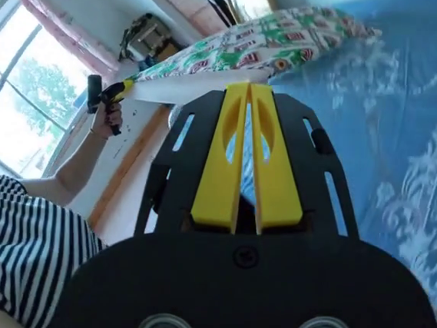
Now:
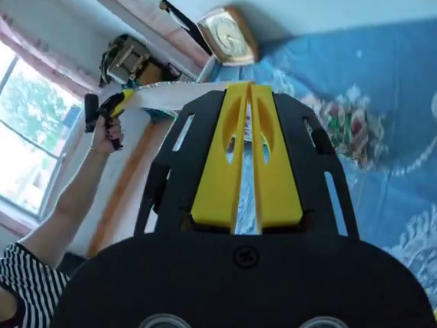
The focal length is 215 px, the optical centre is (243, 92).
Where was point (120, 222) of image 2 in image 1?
[122, 200]
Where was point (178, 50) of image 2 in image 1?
[199, 31]
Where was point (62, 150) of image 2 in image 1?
[71, 123]
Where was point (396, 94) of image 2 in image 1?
[408, 36]
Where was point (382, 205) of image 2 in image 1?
[403, 120]
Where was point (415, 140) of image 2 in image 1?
[427, 67]
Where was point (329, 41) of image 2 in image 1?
[347, 7]
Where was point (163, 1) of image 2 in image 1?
out of view
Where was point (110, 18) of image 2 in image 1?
out of view
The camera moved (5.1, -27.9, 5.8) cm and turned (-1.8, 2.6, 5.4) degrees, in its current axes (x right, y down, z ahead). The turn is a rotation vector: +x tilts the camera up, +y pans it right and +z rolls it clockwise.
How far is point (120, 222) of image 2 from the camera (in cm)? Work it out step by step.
Match in image 1: (122, 200)
Lens distortion: too large to triangulate
Estimated depth: about 284.8 cm
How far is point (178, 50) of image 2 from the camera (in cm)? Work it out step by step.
Match in image 1: (199, 31)
Lens distortion: small
Corrected for the turn = (199, 31) rotated by (1.8, -2.6, -5.4) degrees = (182, 28)
Shift in y = 28 - 50 = -22 px
Pixels from centre = 28 - 92 = -64 px
Depth = (focal length * move down - pixels from centre * move ahead) / shift = (215 * (-27.9) - (-64) * 5.8) / (-22) = (-5998.5 - (-371.2)) / (-22) = -5627.3 / (-22) = 255.8 cm
